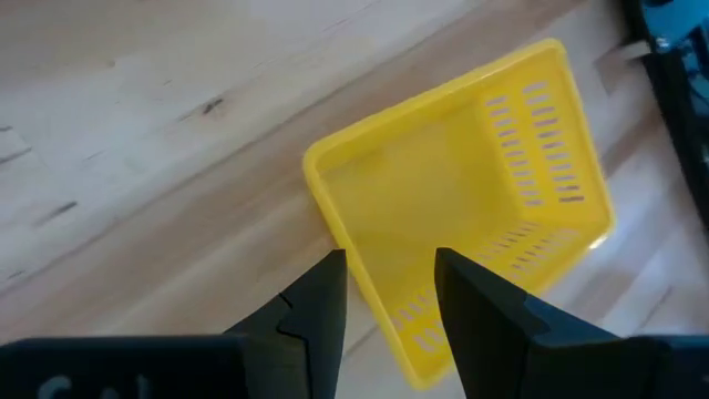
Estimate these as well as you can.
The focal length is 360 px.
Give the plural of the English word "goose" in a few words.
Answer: The plural is "geese"
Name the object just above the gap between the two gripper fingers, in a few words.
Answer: A yellow plastic basket
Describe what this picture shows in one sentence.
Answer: A robot gripper's two dark fingers are over an empty yellow plastic basket with slotted sides, which sits on a light wooden surface.
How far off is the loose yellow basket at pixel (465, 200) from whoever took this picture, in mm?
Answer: 230 mm
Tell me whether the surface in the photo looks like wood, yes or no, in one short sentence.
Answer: Yes, the surface looks like light wood.
